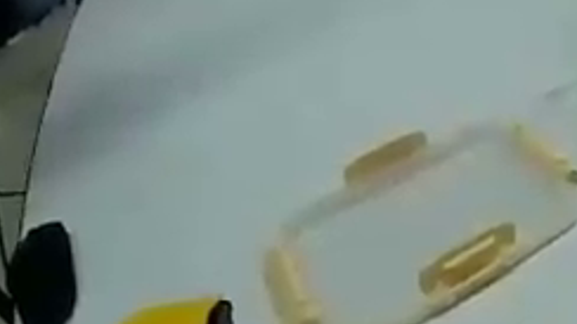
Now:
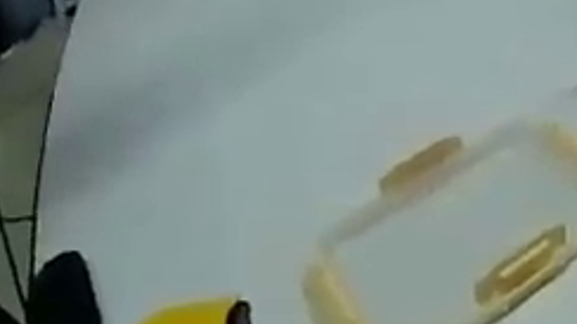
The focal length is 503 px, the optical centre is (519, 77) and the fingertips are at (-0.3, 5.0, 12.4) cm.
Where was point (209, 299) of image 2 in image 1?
[190, 298]
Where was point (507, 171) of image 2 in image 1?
[470, 170]
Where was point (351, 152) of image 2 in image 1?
[324, 146]
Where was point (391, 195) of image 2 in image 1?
[355, 185]
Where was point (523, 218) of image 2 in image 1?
[478, 216]
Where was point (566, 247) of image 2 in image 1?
[516, 245]
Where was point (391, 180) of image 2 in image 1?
[356, 171]
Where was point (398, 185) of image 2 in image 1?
[363, 176]
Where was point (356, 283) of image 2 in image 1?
[312, 268]
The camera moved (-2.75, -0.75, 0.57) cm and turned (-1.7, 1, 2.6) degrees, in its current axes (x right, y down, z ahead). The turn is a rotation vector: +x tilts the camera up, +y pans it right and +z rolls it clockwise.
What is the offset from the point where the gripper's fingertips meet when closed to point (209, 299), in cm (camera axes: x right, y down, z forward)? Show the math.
In image 1: (190, 298)
Lens distortion: too large to triangulate
Depth by eye ≈ 24.7 cm
Right of the camera ≈ -19.4 cm
Down from the camera ≈ 13.8 cm
From the fingertips = (right, down, depth) - fingertips = (-19.4, 13.8, 24.7) - (-0.3, 5.0, 12.4) = (-19.1, 8.8, 12.3) cm
Between the fingers? no
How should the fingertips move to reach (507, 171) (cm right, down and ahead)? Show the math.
In image 1: (470, 170)
Lens distortion: small
Without the rotation = (470, 170) rotated by (1.7, -1, -2.6) degrees = (465, 157)
Shift in x = 465 - 507 = -42 px
Pixels from centre = 465 - 519 = -54 px
Depth = (focal length × move right - pixels from centre × move ahead) / shift = (503 × (-2.75) - (-54) × 0.57) / (-42) = (-1383.25 - (-30.78)) / (-42) = -1352.47 / (-42) = 32.2 cm
Right of the camera = (x - centre x) × depth / focal length = (507 - 519) × 32.2 / 503 = -0.8 cm
Down from the camera = (y - centre y) × depth / focal length = (171 - 77) × 32.2 / 503 = 6.0 cm
From the fingertips = (right, down, depth) - fingertips = (-0.8, 6.0, 32.2) - (-0.3, 5.0, 12.4) = (-0.5, 1.0, 19.8) cm
Between the fingers? no
